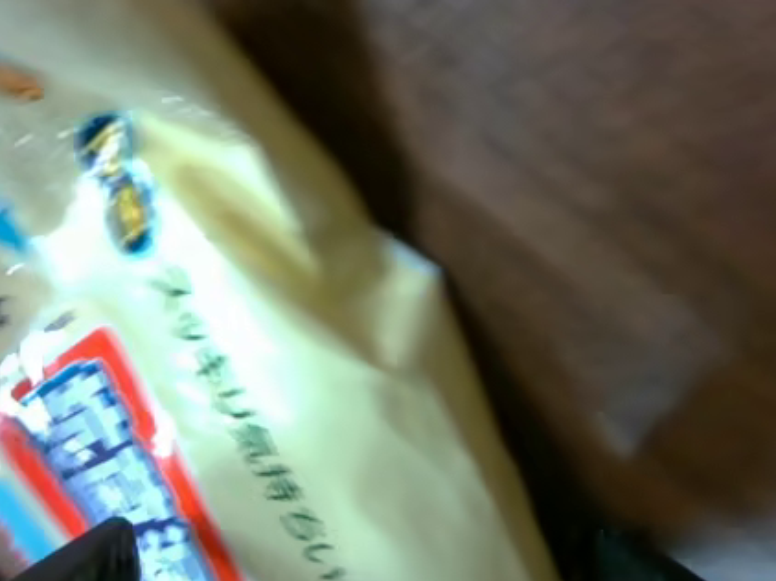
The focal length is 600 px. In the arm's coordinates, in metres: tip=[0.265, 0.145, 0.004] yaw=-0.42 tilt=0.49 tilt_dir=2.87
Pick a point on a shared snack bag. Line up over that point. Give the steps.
Shared snack bag: at (170, 341)
Going straight down, the gripper lands at: (360, 548)
Gap right in the image: about -0.022 m
Gap up in the image: about 0.037 m
Image right, in the arm's axes = (cos(yaw), sin(yaw)) = (cos(-0.42), sin(-0.42)) = (0.913, -0.408)
Image up, in the arm's axes = (-sin(yaw), cos(yaw)) = (0.408, 0.913)
Move = gap right * image right + gap up * image up = -0.022 * (0.913, -0.408) + 0.037 * (0.408, 0.913) = (-0.005, 0.043) m
New position = tip + move = (0.265, 0.145) + (-0.005, 0.043) = (0.260, 0.188) m
Length of the move = sqrt((-0.005)^2 + 0.043^2) = 0.043 m
Lined up before moving (within 0.02 m)? 0.043 >= 0.02, so no
